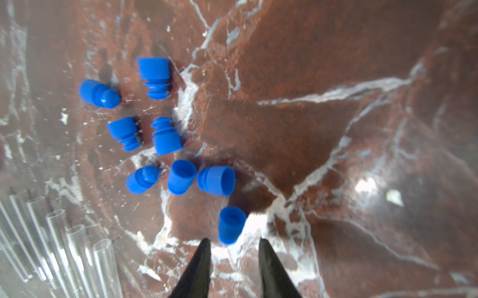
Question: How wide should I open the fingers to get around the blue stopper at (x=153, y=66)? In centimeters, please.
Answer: 1.3

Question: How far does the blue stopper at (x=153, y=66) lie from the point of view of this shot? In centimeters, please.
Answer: 8.9

